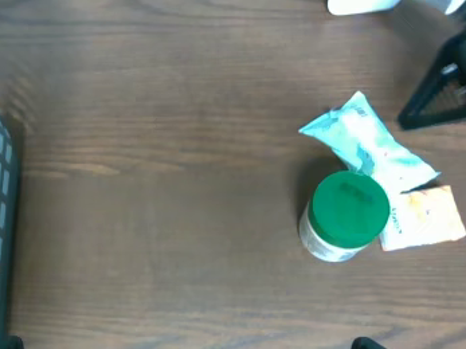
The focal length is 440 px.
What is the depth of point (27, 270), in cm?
47.1
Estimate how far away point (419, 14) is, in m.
0.524
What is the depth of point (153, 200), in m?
0.482
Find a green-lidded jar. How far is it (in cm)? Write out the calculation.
Pixel: (347, 214)
Opposite edges: (315, 189), (369, 243)
Size in the image = sqrt((369 - 315)**2 + (243 - 189)**2) = 76 px
Actual size ~ 6.3 cm
Distance from the camera = focal length * actual size / size in the image = 440 * 6.3 / 76 = 36.5 cm
